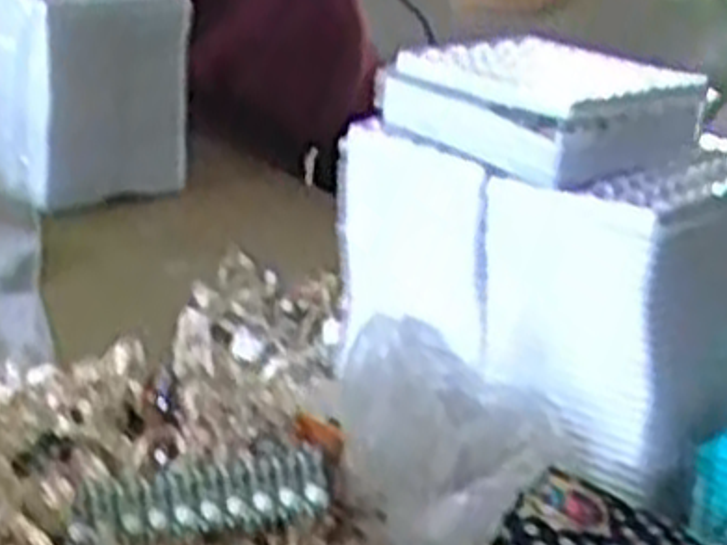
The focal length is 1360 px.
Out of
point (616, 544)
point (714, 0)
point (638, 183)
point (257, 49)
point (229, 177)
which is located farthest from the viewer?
point (714, 0)

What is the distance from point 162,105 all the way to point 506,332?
493 millimetres

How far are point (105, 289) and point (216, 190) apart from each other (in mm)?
260

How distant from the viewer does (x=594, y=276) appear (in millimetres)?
572

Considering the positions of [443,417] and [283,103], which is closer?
[443,417]

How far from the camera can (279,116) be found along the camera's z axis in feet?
4.76

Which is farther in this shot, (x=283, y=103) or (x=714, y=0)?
(x=714, y=0)

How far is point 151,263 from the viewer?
928 mm

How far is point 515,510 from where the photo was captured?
0.54 meters

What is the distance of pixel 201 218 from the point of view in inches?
40.65

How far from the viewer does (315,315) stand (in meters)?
0.81

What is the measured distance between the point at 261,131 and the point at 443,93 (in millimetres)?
812

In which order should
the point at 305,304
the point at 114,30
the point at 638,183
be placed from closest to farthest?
the point at 638,183 < the point at 305,304 < the point at 114,30

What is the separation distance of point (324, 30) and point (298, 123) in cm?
10.4

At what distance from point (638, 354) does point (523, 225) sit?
74 mm

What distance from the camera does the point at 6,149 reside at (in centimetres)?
102.6

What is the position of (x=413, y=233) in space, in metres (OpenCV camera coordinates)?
(0.024, -0.018, 0.641)

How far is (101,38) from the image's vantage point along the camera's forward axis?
3.205 ft

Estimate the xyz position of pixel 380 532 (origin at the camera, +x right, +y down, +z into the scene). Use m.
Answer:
(0.007, 0.107, 0.559)

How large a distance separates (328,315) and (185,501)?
0.32 m

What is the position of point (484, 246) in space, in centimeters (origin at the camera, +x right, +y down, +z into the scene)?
(5.4, -1.2, 61.1)

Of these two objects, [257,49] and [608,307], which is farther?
[257,49]

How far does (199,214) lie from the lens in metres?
1.04
